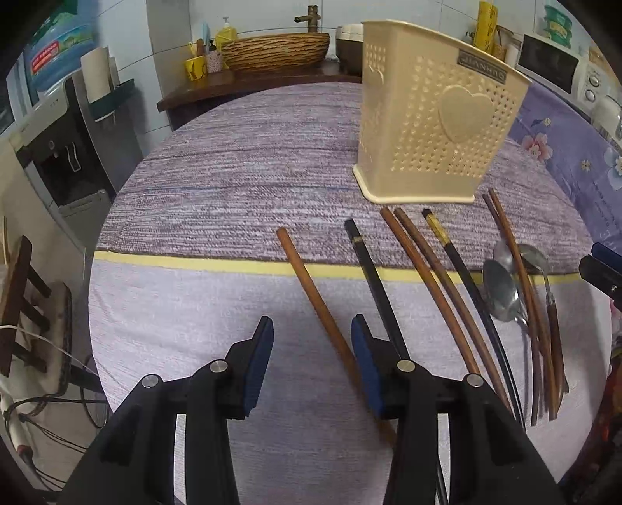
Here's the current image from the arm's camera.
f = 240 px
Q: Camera-to-point at (393, 77) range in cm?
A: approx. 11.0 cm
Q: From this vantage point, how far off is the point at (434, 326) in cm?
A: approx. 13.8 cm
Q: Give me the range from the camera to the point at (239, 265). In cm, please.
A: approx. 16.4 cm
Q: Determine whether the point at (258, 155) is located at a distance greater than 50 cm from the camera. Reply YES or NO.
A: NO
